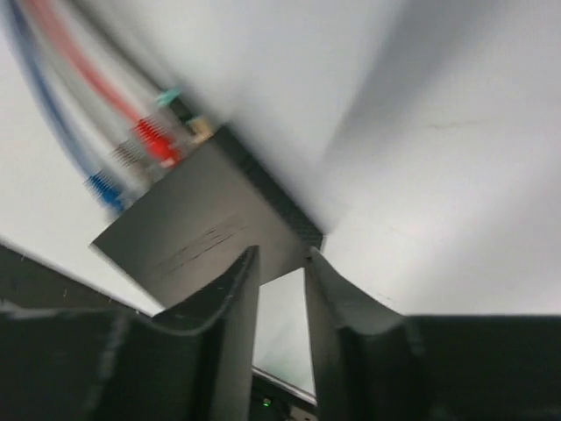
Which way should the end effector shift to line up with the switch, left or right?
left
How much approach distance remains between the fingertips and the switch (inches)?
2.3 inches
